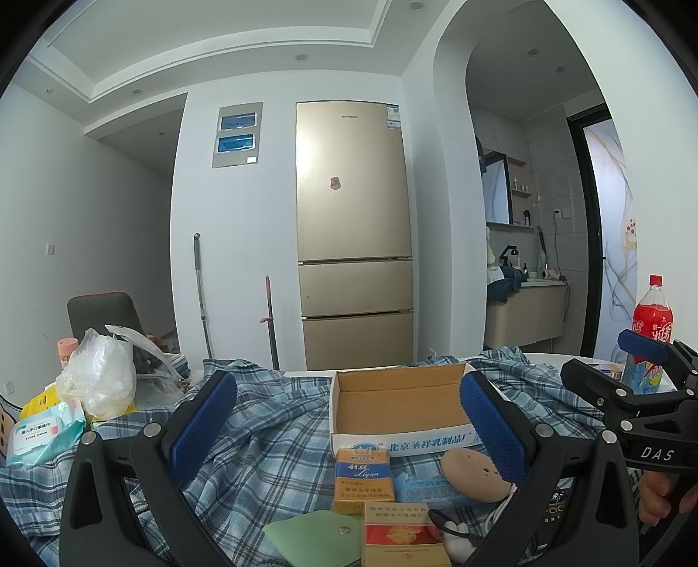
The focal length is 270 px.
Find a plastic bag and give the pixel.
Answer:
(103, 375)

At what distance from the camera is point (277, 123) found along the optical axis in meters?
1.530

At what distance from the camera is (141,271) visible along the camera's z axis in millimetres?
2613

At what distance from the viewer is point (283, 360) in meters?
1.718

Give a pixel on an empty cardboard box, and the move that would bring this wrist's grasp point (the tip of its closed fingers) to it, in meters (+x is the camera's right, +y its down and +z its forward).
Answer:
(428, 445), offset (0.093, 0.141, 0.137)

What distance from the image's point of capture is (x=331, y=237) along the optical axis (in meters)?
1.171

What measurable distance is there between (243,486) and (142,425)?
148 mm

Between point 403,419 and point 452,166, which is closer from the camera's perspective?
point 403,419

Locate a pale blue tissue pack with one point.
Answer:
[421,486]

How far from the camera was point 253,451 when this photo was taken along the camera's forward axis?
10.37 inches

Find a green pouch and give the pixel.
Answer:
[314,537]

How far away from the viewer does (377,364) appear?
1265mm

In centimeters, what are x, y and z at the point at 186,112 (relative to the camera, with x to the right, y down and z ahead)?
(-123.2, -138.2, 140.2)

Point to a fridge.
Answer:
(354, 236)

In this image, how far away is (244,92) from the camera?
4.772ft

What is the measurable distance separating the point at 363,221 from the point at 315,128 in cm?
52.0

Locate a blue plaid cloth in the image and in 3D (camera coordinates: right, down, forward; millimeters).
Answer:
(271, 441), at (-102, 193, 305)

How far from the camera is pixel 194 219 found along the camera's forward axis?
5.031ft

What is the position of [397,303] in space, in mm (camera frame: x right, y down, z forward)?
(229, 44, 1245)

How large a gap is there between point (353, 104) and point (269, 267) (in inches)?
42.65

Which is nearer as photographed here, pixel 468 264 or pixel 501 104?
pixel 468 264

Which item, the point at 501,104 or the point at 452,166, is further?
the point at 501,104

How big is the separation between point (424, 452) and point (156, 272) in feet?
12.525
